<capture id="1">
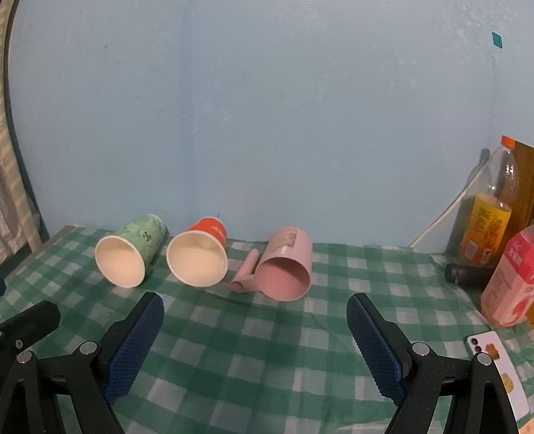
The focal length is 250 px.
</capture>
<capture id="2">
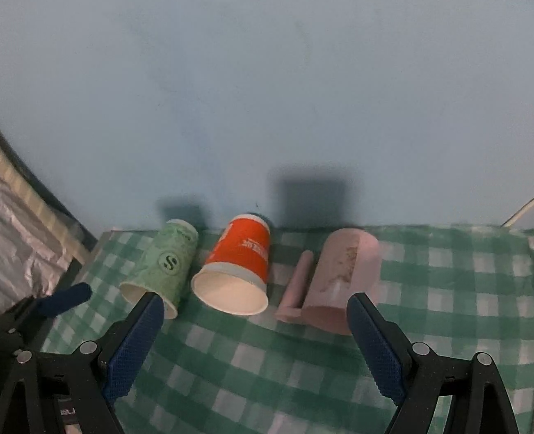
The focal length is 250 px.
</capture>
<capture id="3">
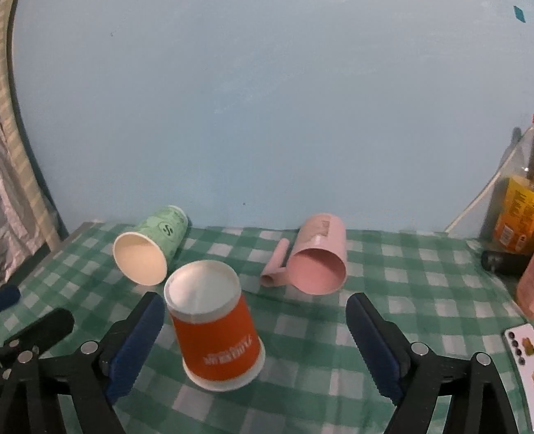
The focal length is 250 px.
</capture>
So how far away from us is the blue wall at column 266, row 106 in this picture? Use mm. 347mm.
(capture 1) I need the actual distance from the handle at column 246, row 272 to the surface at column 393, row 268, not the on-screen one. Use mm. 257mm.
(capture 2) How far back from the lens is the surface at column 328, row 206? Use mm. 320mm.
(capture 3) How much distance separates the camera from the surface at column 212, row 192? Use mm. 430mm.
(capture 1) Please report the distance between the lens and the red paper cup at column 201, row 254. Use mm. 368mm.
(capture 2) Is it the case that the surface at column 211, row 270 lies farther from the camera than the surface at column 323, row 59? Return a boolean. True
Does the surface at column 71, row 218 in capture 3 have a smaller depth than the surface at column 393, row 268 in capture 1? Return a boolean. False
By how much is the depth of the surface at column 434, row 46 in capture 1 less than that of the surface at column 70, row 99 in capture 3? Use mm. 88mm.
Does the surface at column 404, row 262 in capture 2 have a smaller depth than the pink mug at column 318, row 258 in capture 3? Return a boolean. True
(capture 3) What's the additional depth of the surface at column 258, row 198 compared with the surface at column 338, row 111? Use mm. 91mm.
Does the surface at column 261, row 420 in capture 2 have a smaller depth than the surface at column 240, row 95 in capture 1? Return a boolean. True
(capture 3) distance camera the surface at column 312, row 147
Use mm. 368mm.
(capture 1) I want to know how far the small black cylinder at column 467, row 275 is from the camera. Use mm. 335mm.
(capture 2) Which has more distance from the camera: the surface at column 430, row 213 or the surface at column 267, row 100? The surface at column 430, row 213.
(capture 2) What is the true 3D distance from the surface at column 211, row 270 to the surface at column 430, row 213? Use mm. 276mm.
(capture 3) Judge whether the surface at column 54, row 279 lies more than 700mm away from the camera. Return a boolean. False
